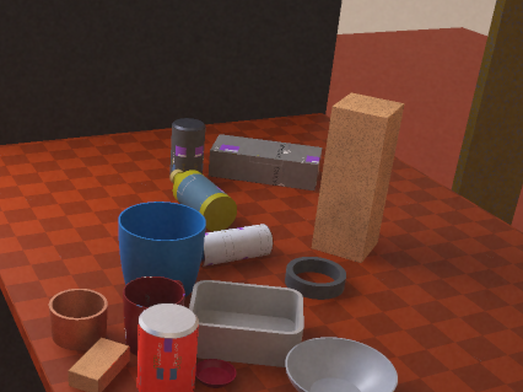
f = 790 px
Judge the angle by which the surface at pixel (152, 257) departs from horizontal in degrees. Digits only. 87
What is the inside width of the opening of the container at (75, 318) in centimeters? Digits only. 7
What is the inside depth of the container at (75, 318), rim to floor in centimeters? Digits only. 5
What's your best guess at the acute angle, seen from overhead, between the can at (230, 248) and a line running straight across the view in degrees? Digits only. 29
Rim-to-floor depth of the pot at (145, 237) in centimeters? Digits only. 11
